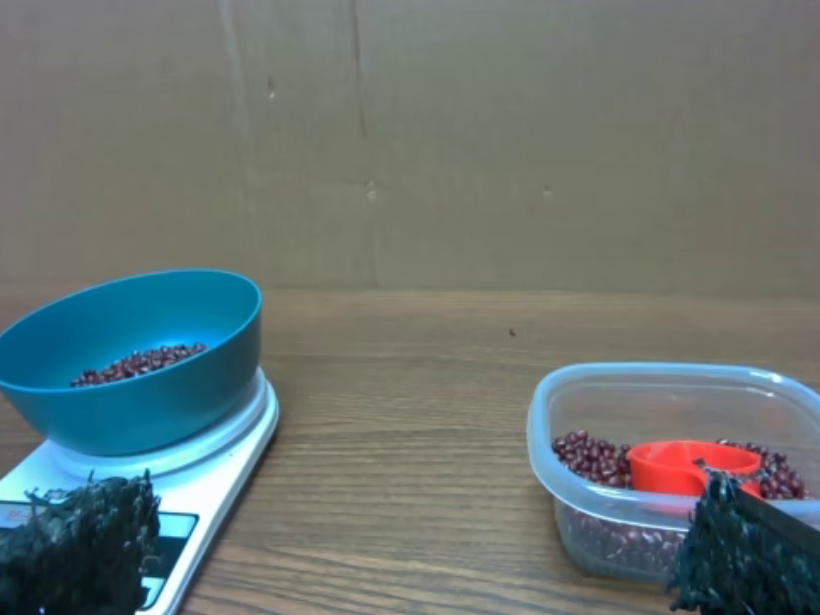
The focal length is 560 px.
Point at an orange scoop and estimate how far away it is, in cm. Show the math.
Position in the image: (665, 472)
Endpoints: (631, 468), (759, 468)
Size in the image = 759 - 631 = 128 px
Physical size ~ 6.2 cm
Distance from the camera = focal length * physical size / size in the image = 560 * 6.2 / 128 = 27.1 cm
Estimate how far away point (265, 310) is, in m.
0.61
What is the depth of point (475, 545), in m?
0.31
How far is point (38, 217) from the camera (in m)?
0.69
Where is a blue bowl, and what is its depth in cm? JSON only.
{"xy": [190, 306], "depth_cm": 43.7}
